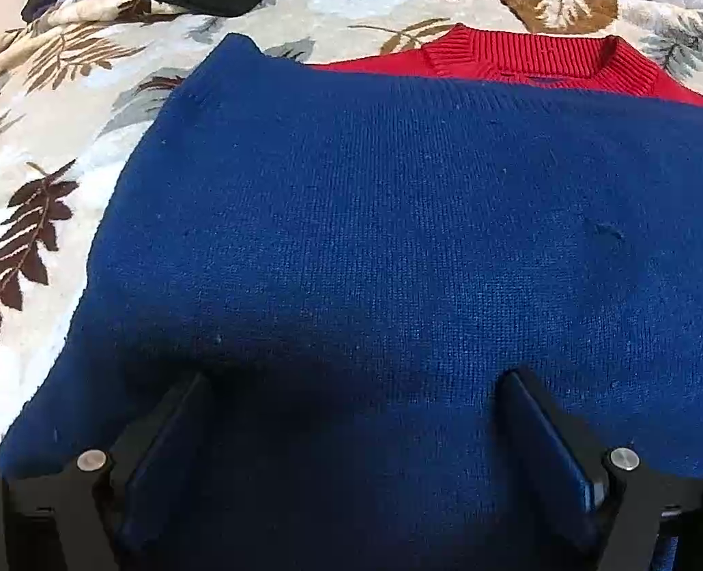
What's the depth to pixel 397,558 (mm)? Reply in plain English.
About 85 mm from the camera.

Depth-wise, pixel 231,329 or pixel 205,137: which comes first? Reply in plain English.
Going with pixel 231,329.

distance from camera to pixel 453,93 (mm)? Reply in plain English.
Depth: 164 mm.

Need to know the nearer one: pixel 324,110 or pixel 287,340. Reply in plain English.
Pixel 287,340 sits closer.

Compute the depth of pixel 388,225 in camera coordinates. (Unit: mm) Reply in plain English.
Roughly 127 mm from the viewpoint.

